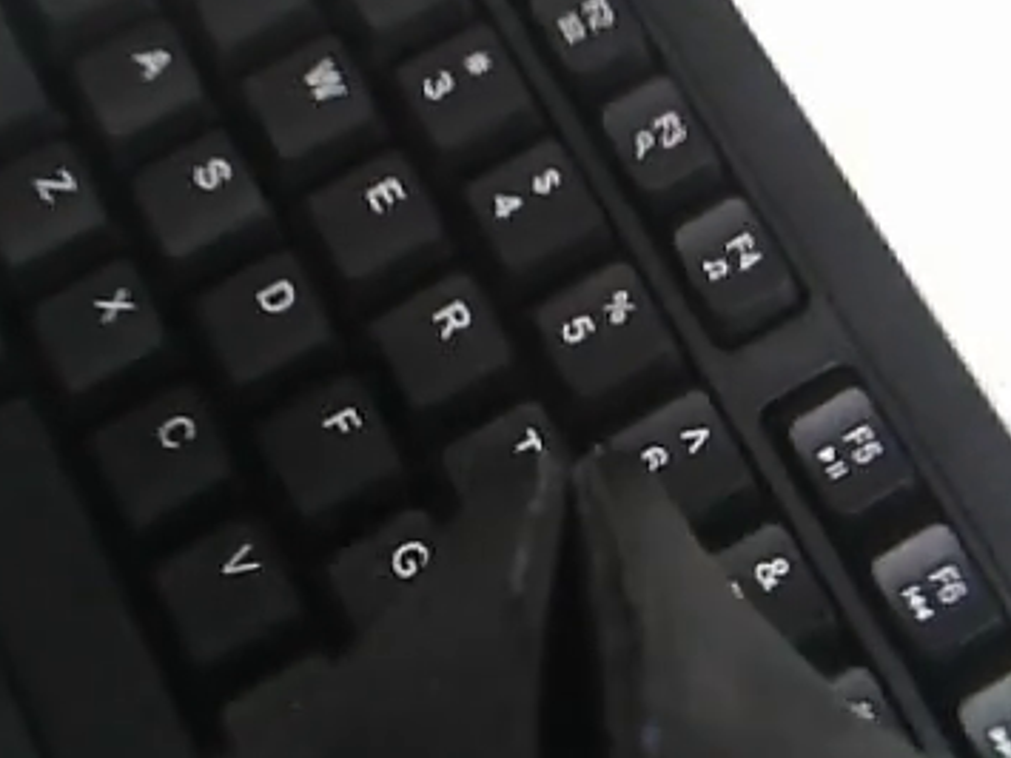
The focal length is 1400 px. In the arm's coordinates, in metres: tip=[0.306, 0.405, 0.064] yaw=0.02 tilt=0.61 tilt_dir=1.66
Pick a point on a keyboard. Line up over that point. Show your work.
Keyboard: at (286, 135)
Going straight down, the gripper lands at: (571, 617)
Error right in the image ~ -0.039 m
Error up in the image ~ 0.061 m
Image right, in the arm's axes = (cos(yaw), sin(yaw)) = (cos(0.02), sin(0.02)) = (1.000, 0.020)
Image up, in the arm's axes = (-sin(yaw), cos(yaw)) = (-0.020, 1.000)
Move = error right * image right + error up * image up = -0.039 * (1.000, 0.020) + 0.061 * (-0.020, 1.000) = (-0.040, 0.060) m
Target = tip + move = (0.306, 0.405) + (-0.040, 0.060) = (0.266, 0.465) m
Distance to move = sqrt((-0.040)**2 + 0.060**2) = 0.072 m
Lined up before the move (within 0.02 m)? 0.072 >= 0.02, so no
